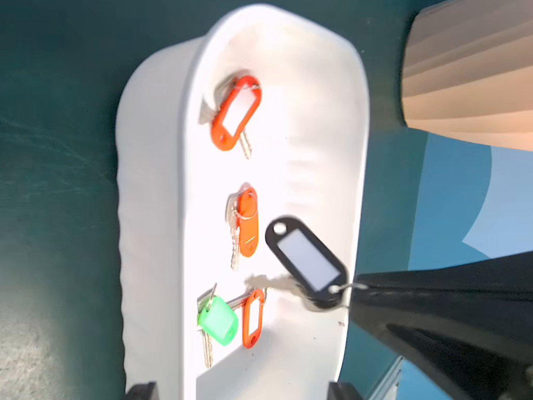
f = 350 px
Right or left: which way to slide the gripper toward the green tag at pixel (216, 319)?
left

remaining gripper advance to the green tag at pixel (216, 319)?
10.6 centimeters

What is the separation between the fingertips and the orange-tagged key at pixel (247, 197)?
14.6 centimeters

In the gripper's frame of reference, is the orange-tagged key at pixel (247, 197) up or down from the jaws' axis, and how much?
down by 2.9 centimeters

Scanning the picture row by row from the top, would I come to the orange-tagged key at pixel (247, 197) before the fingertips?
yes

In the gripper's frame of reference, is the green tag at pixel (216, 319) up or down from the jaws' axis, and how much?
down by 9.5 centimeters

